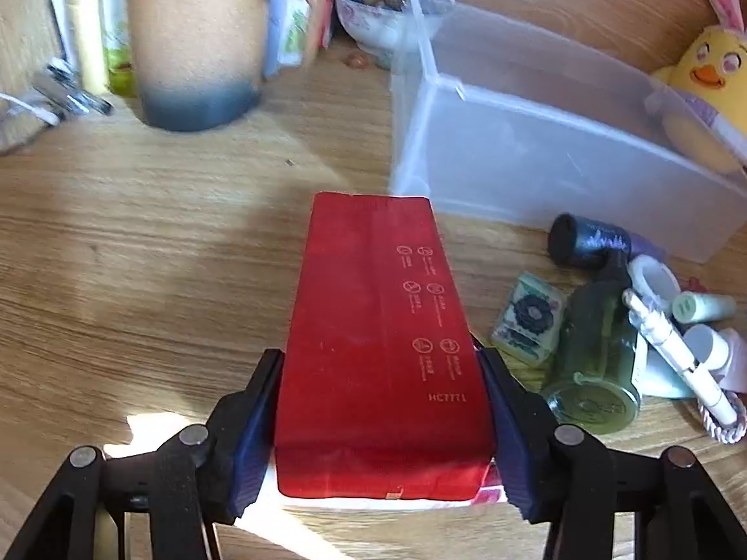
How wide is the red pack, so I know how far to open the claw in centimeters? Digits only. 5.1
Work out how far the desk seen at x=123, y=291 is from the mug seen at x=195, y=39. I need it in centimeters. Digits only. 13.0
